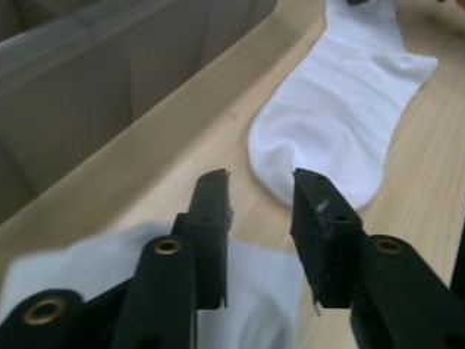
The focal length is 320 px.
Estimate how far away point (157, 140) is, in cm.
17.6
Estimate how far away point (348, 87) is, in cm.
23.6
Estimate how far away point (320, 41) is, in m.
0.26
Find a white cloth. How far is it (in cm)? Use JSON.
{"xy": [253, 326], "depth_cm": 13.8}
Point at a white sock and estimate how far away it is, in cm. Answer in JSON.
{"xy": [324, 126], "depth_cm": 20.7}
